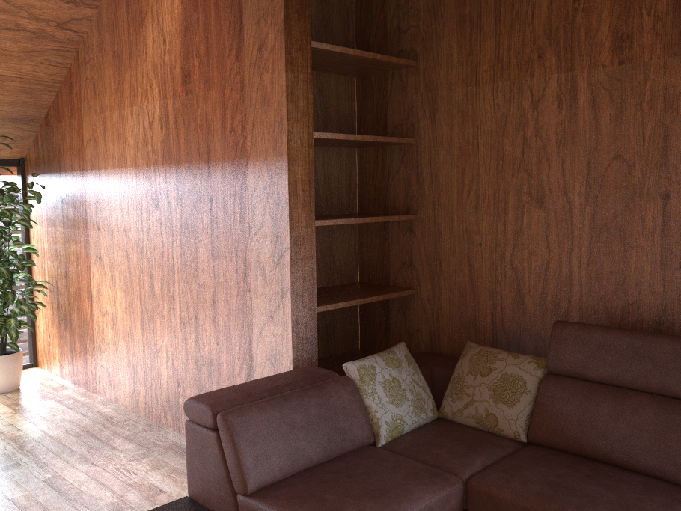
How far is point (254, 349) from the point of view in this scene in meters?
3.01

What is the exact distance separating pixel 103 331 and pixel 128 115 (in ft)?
4.46

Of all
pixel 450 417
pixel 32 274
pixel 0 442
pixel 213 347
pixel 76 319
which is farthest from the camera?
pixel 32 274

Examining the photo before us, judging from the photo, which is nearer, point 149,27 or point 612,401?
point 612,401

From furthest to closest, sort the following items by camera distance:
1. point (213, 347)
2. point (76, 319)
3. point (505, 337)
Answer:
point (76, 319) > point (213, 347) > point (505, 337)

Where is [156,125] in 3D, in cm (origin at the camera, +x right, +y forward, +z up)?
(-96, 347, 68)

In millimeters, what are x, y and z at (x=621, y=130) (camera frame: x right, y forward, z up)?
(1097, 2590, 488)

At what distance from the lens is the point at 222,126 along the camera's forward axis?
3050 mm

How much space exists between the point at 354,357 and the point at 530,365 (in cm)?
110

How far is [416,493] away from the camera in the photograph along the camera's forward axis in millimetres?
2152

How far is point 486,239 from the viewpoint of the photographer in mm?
3072

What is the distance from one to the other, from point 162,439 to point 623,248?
2.44 meters

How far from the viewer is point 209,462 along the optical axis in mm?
2295

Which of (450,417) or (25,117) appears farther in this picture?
(25,117)

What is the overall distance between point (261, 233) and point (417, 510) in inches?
53.1

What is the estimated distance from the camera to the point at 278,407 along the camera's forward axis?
2345 millimetres

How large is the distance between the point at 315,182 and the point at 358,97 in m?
0.55

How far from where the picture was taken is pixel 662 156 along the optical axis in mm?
2489

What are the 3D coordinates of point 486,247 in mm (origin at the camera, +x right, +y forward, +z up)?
(677, 3072, 38)

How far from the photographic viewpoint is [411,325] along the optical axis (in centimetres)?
343

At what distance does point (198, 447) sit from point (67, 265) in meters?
2.56

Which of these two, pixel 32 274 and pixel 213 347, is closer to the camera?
pixel 213 347

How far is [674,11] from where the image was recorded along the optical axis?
2.42 meters
